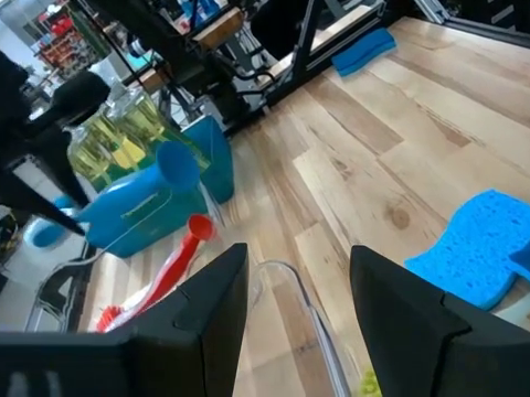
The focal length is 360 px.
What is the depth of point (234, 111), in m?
0.71
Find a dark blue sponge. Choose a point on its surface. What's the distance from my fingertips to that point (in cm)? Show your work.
Where the fingertips would meet: at (306, 264), depth ~ 11.0 cm
Dark blue sponge: at (495, 225), depth ~ 29.2 cm
Forward = object depth - fingertip depth = 29.2 - 11.0 = 18.2 cm
Right of the fingertips ~ 17.2 cm
Down from the fingertips ~ 0.0 cm
Straight-line distance = sqrt(forward**2 + right**2 + down**2) = sqrt(18.2**2 + 17.2**2 + 0.0**2) = 25.0 cm
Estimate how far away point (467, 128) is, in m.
0.40
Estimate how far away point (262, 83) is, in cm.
74.1
